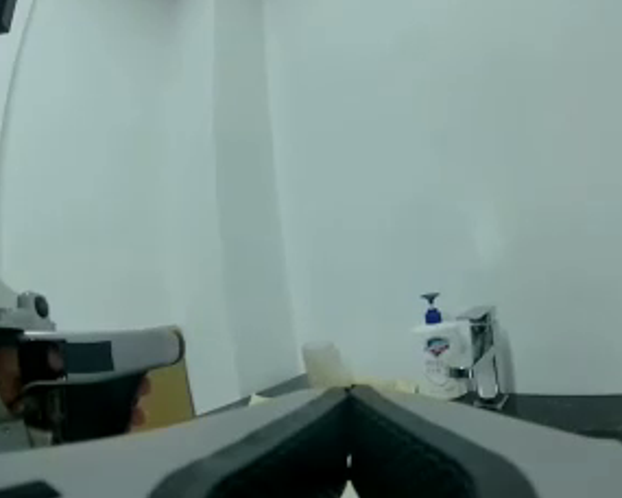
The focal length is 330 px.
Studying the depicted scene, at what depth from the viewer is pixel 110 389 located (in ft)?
0.703

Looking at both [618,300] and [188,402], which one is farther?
[188,402]

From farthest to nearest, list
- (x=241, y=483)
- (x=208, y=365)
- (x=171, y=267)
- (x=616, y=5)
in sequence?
1. (x=171, y=267)
2. (x=208, y=365)
3. (x=616, y=5)
4. (x=241, y=483)

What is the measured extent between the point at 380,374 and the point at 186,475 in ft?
2.517

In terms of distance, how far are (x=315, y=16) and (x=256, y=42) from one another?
0.238 metres

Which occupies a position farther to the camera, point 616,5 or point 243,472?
point 616,5

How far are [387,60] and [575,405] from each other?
815 millimetres

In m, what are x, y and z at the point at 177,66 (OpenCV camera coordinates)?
(-0.488, -0.642, 1.048)

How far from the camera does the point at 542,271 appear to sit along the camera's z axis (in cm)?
50.1

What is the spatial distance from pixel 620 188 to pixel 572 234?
11.2cm

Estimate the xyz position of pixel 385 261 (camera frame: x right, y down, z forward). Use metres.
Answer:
(0.168, 0.028, 0.736)

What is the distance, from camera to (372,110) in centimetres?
74.3

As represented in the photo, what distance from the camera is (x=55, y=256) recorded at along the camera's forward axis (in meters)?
0.840

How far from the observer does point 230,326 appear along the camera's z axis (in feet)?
2.686

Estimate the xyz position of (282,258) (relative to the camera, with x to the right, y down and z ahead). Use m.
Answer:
(-0.082, 0.029, 0.952)

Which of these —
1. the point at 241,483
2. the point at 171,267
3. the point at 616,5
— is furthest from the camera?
the point at 171,267

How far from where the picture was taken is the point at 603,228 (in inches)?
16.65

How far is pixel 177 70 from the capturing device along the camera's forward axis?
104.2cm

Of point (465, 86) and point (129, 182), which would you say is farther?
point (129, 182)

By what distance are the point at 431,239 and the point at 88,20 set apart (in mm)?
1367

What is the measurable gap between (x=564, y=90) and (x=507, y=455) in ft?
2.139

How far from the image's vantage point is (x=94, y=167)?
0.939 metres

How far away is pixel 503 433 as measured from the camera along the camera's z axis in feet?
0.209
